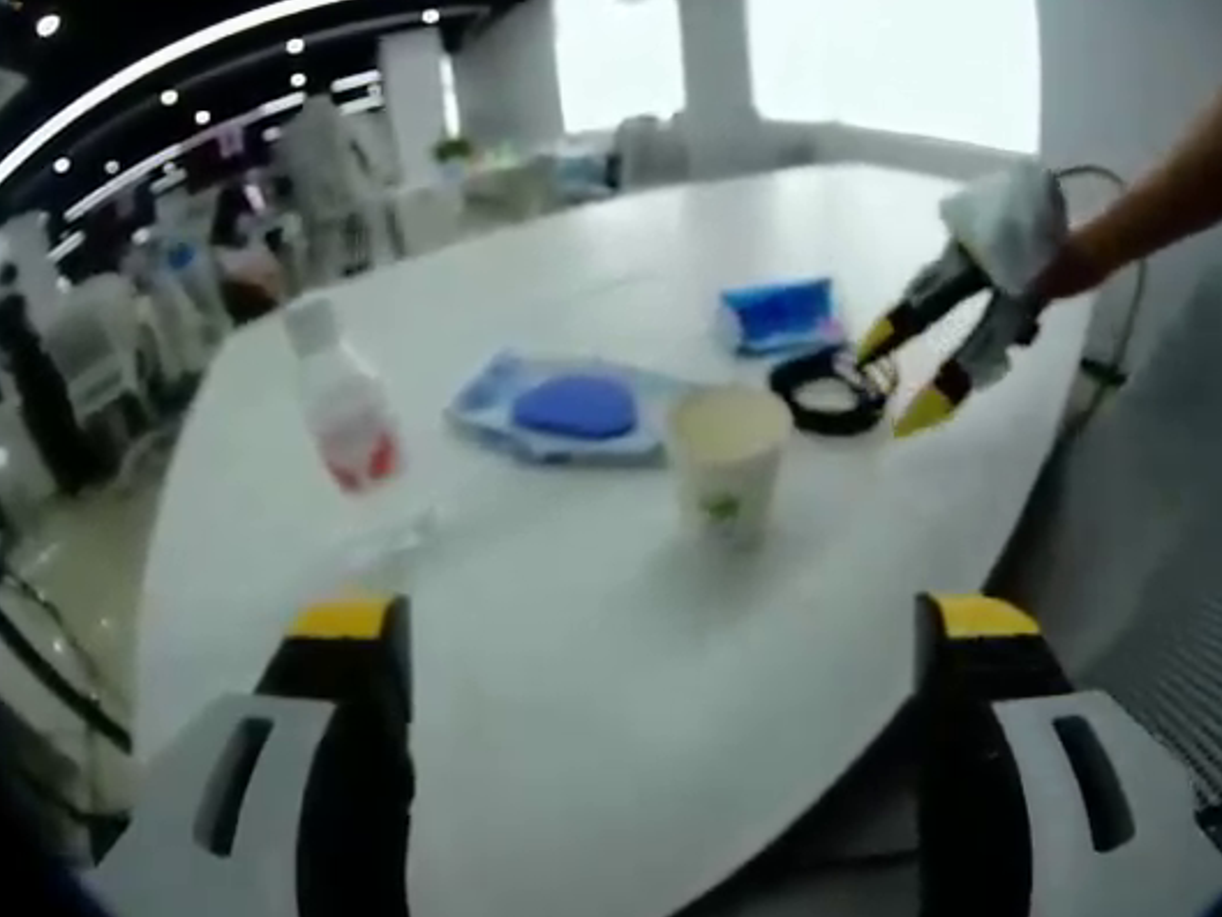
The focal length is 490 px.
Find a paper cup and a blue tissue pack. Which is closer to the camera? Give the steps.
Paper cup: at (731, 430), depth ≈ 26.3 cm
Blue tissue pack: at (777, 317), depth ≈ 50.8 cm
Compare the depths: 26.3 < 50.8
Answer: paper cup
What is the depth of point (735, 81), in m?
2.624
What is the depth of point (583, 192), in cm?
268.4
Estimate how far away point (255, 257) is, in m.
1.764
